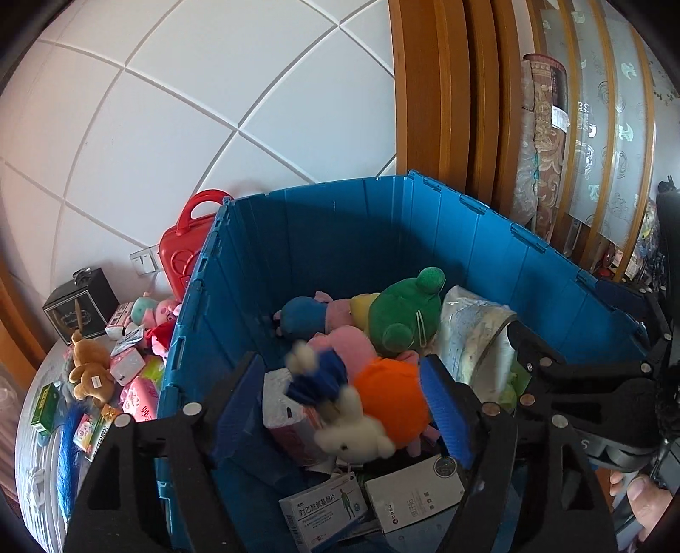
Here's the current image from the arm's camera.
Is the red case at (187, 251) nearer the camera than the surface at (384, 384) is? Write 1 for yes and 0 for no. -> 0
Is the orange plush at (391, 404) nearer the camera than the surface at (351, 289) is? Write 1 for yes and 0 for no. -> 1
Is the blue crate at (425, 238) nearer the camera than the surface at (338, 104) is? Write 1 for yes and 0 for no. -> 1
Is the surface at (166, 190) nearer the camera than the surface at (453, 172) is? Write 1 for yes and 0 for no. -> 1
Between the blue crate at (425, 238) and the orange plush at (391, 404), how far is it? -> 34.3 centimetres
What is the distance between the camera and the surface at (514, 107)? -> 56.8 centimetres
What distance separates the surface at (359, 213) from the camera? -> 53.9 centimetres
